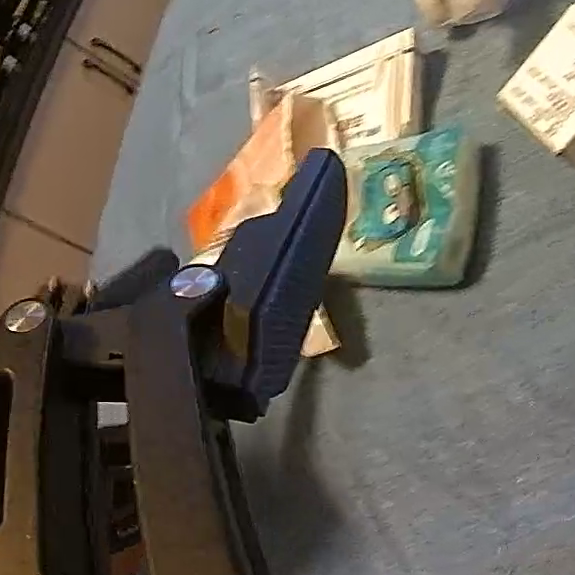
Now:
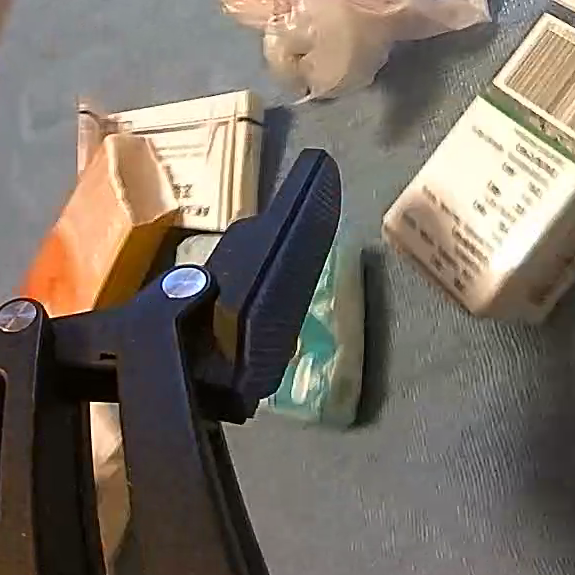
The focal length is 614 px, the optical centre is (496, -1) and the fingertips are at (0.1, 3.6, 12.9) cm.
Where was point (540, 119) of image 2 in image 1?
out of view
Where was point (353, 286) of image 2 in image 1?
[473, 166]
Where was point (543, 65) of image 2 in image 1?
out of view
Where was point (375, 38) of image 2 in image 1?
out of view
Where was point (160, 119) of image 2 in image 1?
[329, 74]
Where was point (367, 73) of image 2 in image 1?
[496, 4]
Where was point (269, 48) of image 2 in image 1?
out of view
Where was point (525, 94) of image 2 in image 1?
out of view
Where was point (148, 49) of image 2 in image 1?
[311, 19]
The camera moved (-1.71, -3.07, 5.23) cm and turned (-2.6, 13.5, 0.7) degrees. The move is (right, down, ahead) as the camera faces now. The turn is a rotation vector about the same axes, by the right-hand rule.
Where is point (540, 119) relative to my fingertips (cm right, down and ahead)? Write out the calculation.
Match in image 1: out of view, so can't triangulate
Estimated depth: about 13.5 cm
Right of the camera = (x - centre x) * depth / focal length = (540 - 496) * 13.5 / 614 = 1.0 cm
Down from the camera = (y - centre y) * depth / focal length = (119 - (-1)) * 13.5 / 614 = 2.6 cm
Offset = (right, down, depth) - fingertips = (1.0, 2.6, 13.5) - (0.1, 3.6, 12.9) = (0.9, -1.0, 0.6) cm
Between the fingers? maybe
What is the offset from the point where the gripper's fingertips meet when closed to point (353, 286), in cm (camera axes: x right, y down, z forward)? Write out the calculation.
Match in image 1: (473, 166)
Lens distortion: too large to triangulate
Estimated depth: about 15.9 cm
Right of the camera: about -4.1 cm
Down from the camera: about 8.2 cm
Offset = (right, down, depth) - fingertips = (-4.1, 8.2, 15.9) - (0.1, 3.6, 12.9) = (-4.2, 4.6, 3.0) cm
Between the fingers? no
